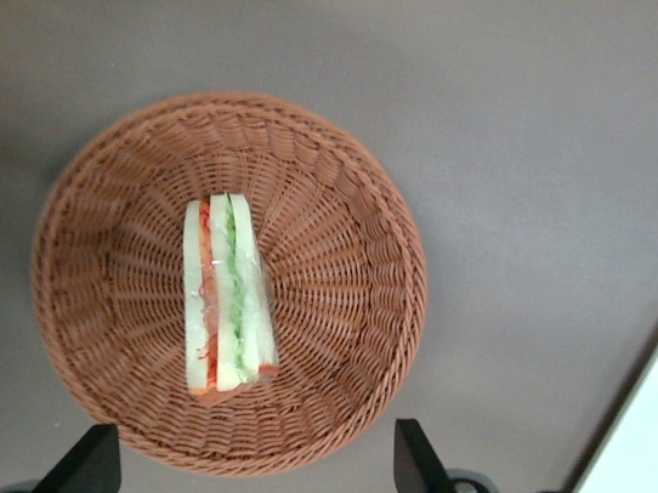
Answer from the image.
> Which side of centre would the sandwich appear on in a copy of this photo wrongly mirrored left-to-right twice, right or left?
left
> To protect a centred gripper from the sandwich, on which side should a bumper pad go, right or left?
left
